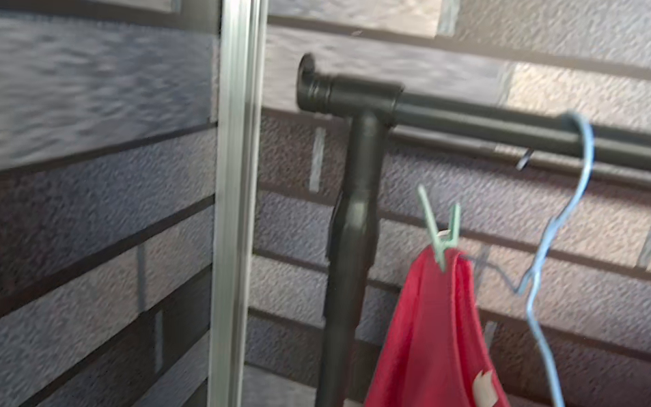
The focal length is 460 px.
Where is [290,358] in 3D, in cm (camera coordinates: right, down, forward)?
(-4.8, 20.2, 62.0)

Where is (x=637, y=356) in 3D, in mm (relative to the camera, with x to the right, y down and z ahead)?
(337, 156, 488)

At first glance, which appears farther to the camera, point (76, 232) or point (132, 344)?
point (132, 344)

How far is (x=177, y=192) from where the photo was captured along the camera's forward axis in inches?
18.72

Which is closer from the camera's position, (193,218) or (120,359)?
(120,359)

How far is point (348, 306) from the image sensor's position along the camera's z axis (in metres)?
0.291

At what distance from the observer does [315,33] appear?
50.3 cm

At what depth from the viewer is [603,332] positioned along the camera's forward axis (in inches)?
19.39

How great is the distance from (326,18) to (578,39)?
24.0cm

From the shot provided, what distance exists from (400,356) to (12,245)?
1.169 feet

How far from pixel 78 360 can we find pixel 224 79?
297 mm

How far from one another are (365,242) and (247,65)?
0.978ft

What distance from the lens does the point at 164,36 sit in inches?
16.20

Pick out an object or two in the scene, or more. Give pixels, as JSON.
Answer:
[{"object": "mint clothespin", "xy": [442, 237]}, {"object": "thin blue wire hanger", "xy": [533, 284]}]

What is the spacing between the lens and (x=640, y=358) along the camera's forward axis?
487mm

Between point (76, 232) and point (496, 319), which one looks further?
point (496, 319)

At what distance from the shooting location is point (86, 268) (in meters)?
0.367

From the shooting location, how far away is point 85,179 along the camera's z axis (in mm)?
350
